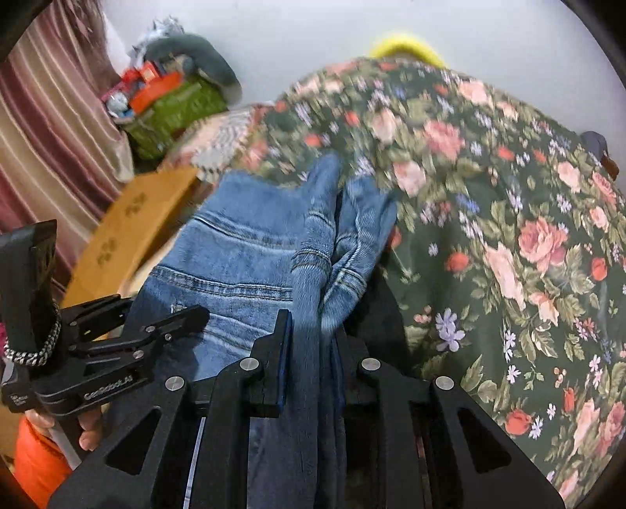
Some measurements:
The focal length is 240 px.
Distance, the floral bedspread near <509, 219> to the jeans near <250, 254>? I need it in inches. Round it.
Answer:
The Euclidean distance from the floral bedspread near <509, 219> to the jeans near <250, 254> measures 10 inches.
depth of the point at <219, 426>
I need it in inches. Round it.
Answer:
From where the picture was taken, the point at <219, 426> is about 2 inches away.
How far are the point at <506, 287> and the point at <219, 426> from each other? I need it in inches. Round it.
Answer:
The Euclidean distance from the point at <506, 287> to the point at <219, 426> measures 8 inches.
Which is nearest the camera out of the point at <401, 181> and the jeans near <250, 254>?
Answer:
Measured from the camera, the closer of the point at <401, 181> and the jeans near <250, 254> is the jeans near <250, 254>.
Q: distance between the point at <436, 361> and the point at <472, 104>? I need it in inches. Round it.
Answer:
The point at <472, 104> lies at a distance from the point at <436, 361> of about 13 inches.
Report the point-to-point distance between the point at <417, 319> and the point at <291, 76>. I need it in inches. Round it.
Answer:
The point at <417, 319> and the point at <291, 76> are 50 inches apart.
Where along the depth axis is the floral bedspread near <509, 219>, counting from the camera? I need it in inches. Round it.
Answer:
Relative to the camera, the floral bedspread near <509, 219> sits at a depth of 7 inches.
